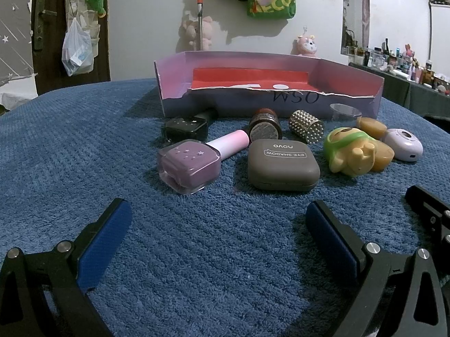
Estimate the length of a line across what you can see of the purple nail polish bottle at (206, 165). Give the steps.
True span ≈ 3.0 cm
Opposite edges: (198, 141), (212, 181)
Span in pixels = √((212 − 198)² + (181 − 141)²) = 42 px
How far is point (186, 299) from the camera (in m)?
0.07
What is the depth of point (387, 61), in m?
1.19
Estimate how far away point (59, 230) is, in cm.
9.0
